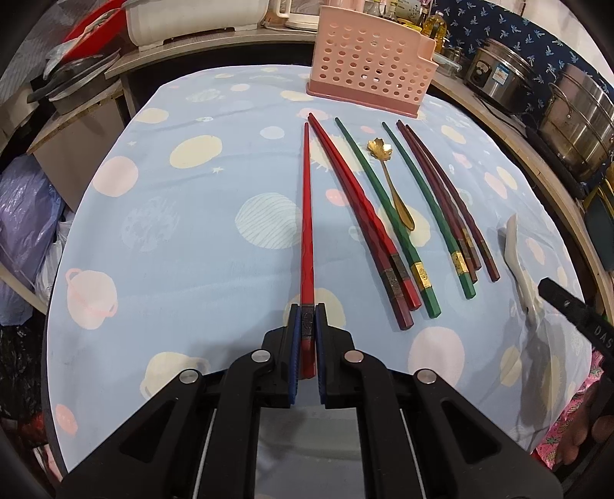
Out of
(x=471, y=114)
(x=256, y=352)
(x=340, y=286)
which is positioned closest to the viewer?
(x=256, y=352)

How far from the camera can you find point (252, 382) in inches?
2.42

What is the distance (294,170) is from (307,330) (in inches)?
5.12

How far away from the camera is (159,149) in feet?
0.610

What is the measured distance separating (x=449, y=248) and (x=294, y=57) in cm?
65.3

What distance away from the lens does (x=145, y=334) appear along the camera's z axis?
4.11 inches

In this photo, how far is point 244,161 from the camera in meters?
0.188

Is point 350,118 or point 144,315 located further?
point 350,118

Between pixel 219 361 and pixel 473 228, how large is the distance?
0.231 m

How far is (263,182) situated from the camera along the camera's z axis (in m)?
0.177

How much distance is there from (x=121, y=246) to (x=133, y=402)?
0.105 metres

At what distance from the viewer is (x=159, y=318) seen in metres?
0.111

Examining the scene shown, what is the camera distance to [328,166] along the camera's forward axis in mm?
199

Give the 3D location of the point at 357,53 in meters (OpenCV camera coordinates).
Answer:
(0.068, -0.264, 0.231)

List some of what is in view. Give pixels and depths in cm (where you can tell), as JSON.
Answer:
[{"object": "gold flower spoon", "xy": [390, 180], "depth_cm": 20.3}, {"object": "red chopstick", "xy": [306, 214], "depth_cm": 16.3}, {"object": "white tub", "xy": [191, 15]}, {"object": "pink perforated utensil basket", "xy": [368, 69], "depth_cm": 25.3}, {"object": "blue planet-print cloth", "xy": [184, 238], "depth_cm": 14.1}]

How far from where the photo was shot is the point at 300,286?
0.136 m

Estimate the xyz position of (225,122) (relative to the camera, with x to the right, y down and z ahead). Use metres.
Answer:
(-0.090, -0.139, 0.221)

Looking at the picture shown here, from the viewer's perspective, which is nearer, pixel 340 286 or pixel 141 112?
pixel 340 286
